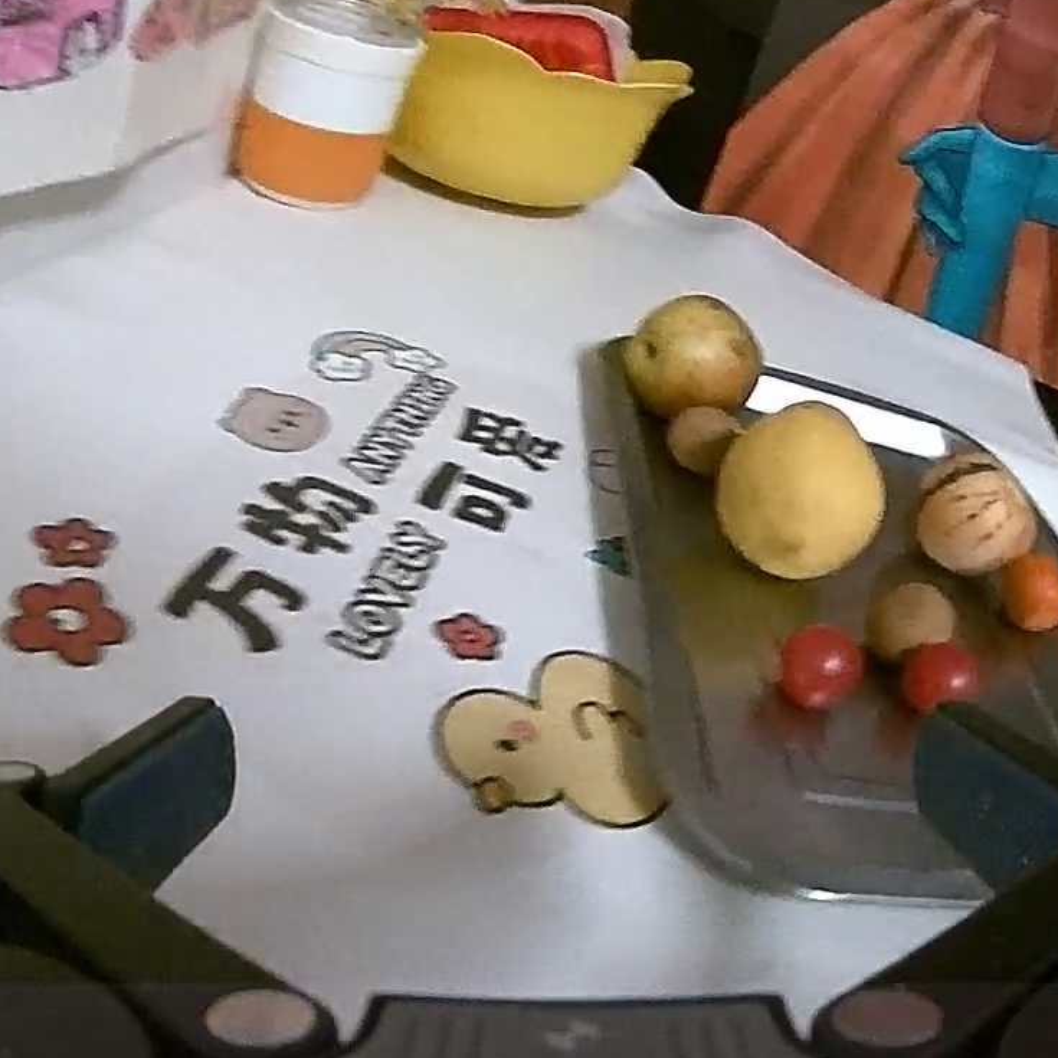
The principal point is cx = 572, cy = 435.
If the camera's axes are x forward, y right, z up, what are the coordinates of the orange-and-white jar relative to the camera, in inches? (19.6, -4.9, 6.7)
